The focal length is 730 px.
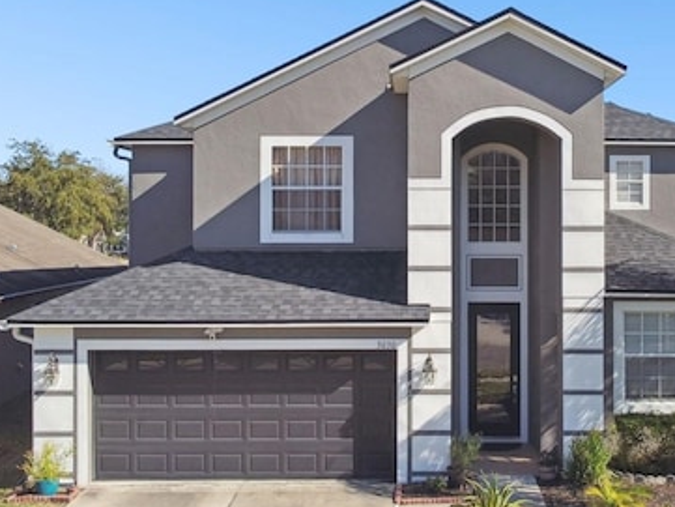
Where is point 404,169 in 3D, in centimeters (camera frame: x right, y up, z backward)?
(130, 162, -1396)

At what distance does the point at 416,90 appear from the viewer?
1194 cm

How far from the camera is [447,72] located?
11.9 metres

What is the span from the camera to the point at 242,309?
1232cm

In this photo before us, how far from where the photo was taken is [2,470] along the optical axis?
45.3ft

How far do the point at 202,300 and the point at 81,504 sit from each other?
3481 millimetres

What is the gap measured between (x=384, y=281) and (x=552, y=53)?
485 centimetres

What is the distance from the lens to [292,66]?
556 inches

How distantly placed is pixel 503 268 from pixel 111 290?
696 centimetres

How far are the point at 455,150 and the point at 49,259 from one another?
16050mm

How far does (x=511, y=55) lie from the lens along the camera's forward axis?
11764 millimetres

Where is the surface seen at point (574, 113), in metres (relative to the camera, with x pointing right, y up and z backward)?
(3.92, 2.32, -11.63)

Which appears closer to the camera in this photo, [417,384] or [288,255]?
[417,384]

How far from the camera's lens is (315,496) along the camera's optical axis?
38.3 ft

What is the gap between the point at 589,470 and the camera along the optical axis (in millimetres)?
11288

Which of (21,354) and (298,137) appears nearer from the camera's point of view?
(298,137)

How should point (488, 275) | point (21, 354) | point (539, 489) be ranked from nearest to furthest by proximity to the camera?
point (539, 489) < point (488, 275) < point (21, 354)

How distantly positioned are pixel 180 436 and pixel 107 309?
2.40m

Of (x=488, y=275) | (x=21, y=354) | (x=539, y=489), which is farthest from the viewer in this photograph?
(x=21, y=354)

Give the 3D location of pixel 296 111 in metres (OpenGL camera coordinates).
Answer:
(-0.77, 2.76, -14.28)

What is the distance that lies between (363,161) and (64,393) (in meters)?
6.45

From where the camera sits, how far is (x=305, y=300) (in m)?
12.4
